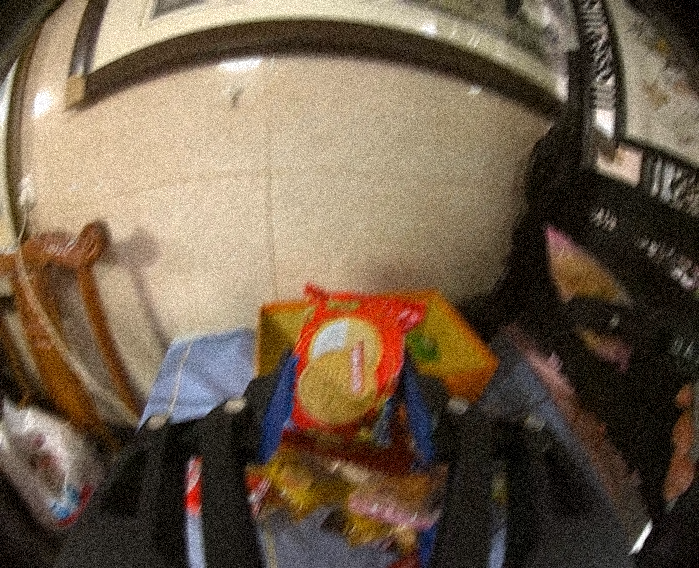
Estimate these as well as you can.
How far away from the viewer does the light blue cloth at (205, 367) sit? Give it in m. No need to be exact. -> 0.44 meters
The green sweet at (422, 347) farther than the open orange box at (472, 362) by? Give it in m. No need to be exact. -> 0.10 meters
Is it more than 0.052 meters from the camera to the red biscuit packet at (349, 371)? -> Yes
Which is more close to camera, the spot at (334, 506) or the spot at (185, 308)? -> The spot at (334, 506)
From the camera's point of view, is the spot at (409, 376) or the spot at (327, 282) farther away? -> The spot at (327, 282)
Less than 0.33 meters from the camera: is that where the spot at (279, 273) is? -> No
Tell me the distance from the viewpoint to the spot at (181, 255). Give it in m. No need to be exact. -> 0.42 meters
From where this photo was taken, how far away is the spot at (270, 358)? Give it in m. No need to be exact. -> 0.40 meters
